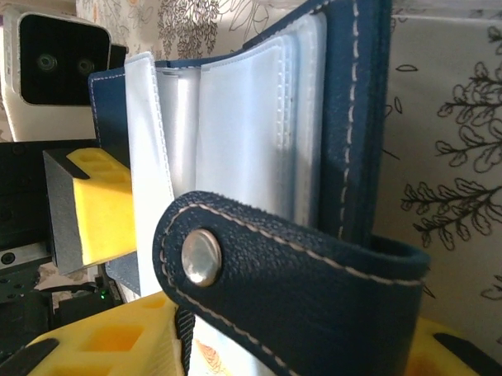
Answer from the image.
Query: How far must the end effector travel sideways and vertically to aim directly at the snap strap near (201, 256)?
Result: left: 0.8 cm; up: 3.5 cm
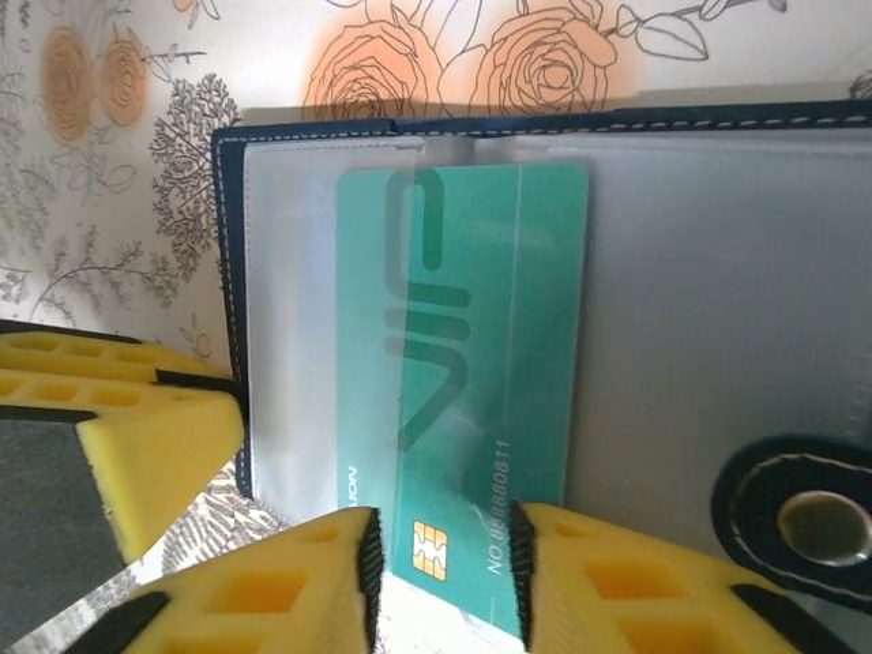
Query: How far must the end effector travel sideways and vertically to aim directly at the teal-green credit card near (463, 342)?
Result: right: 0.3 cm; up: 2.7 cm
